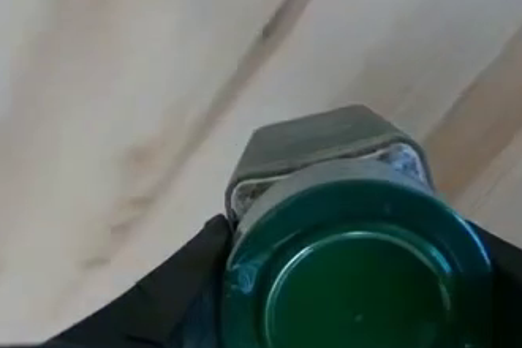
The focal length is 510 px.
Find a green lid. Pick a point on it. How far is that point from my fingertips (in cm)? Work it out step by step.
Where the fingertips would meet: pixel (347, 242), depth ≈ 10.9 cm
Green lid: pixel (356, 307), depth ≈ 7.9 cm
Forward = object depth - fingertip depth = 7.9 - 10.9 = -3.0 cm
Right of the fingertips ≈ -0.1 cm
Down from the fingertips ≈ 0.5 cm
Distance = sqrt(forward^2 + right^2 + down^2) = sqrt((-3.0)^2 + (-0.1)^2 + 0.5^2) = 3.0 cm
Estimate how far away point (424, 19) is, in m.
0.219
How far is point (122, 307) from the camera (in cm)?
6.8
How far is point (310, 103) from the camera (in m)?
0.235
